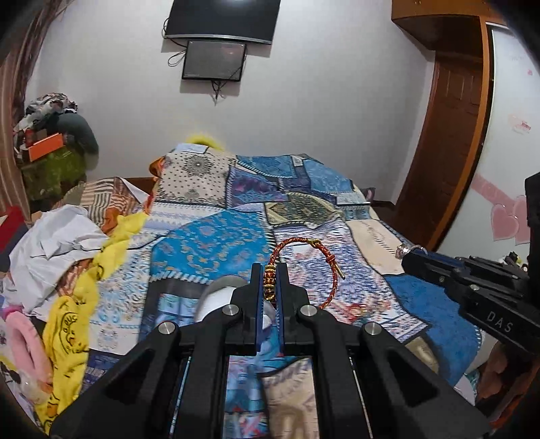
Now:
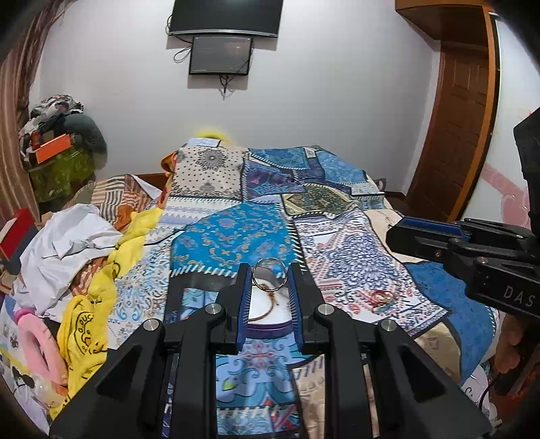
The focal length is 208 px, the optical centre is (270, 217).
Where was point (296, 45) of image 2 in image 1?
[290, 52]
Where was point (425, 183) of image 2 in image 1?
[415, 193]
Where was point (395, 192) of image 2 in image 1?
[384, 202]
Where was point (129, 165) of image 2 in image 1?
[120, 167]
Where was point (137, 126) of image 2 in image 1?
[129, 129]
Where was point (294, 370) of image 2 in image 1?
[264, 379]
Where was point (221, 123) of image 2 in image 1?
[212, 129]
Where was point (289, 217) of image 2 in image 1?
[270, 226]
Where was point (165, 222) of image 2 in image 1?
[150, 227]
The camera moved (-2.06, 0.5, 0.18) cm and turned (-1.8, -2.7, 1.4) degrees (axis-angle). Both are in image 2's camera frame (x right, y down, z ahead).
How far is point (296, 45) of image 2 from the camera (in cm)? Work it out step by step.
Match in image 1: (290, 52)
Lens distortion: too large to triangulate
Estimated depth ≈ 109.3 cm
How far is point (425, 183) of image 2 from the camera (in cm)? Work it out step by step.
Match in image 1: (415, 193)
Lens distortion: too large to triangulate
Estimated depth ≈ 171.2 cm
